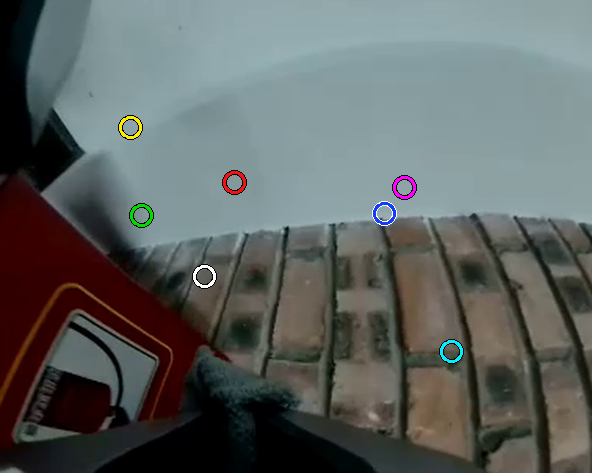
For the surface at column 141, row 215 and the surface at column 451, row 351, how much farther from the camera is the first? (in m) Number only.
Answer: 0.168
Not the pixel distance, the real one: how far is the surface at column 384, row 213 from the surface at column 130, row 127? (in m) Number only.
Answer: 0.483
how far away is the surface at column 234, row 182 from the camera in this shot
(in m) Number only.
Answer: 0.295
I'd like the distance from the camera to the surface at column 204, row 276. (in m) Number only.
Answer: 0.296
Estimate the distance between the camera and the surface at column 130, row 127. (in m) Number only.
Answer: 0.403
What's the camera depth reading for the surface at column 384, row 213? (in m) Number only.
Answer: 0.303
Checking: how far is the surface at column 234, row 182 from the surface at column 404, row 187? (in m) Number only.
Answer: 0.203
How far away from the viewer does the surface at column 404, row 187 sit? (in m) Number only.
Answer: 0.281
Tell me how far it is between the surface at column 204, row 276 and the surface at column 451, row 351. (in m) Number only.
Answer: 0.287
